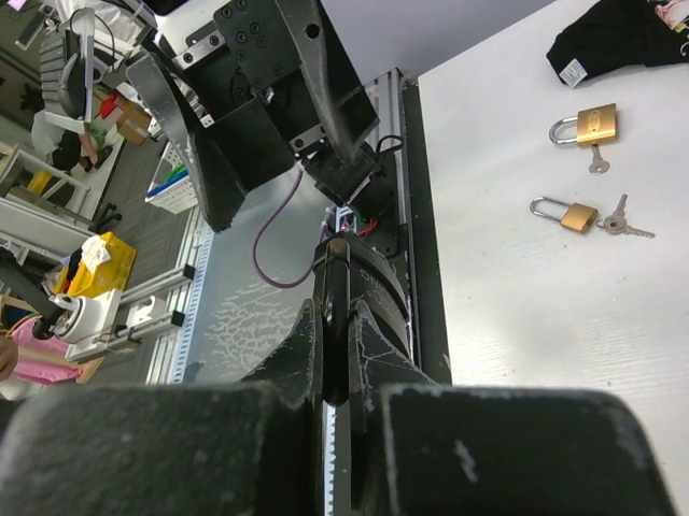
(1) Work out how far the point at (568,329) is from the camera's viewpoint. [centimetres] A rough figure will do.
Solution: Around 42cm.
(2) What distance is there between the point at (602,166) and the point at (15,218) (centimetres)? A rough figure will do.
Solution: I get 380cm.
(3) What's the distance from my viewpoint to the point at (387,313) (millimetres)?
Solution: The camera is 194mm from the point at (387,313).
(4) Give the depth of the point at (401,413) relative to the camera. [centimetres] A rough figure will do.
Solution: 3cm or so.
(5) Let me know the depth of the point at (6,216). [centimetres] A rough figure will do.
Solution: I'd estimate 306cm.
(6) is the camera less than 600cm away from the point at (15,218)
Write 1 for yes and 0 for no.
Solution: 1
